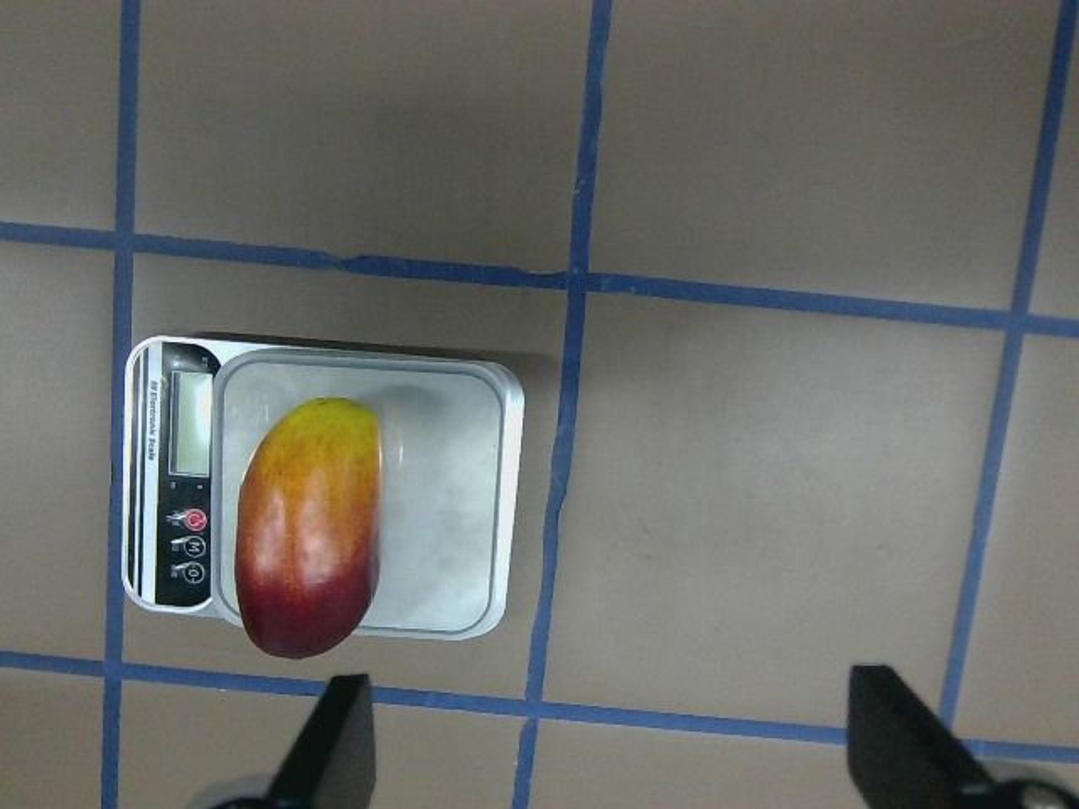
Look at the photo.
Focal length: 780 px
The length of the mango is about 0.114 metres.
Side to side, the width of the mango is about 0.058 metres.
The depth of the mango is 0.332 metres.
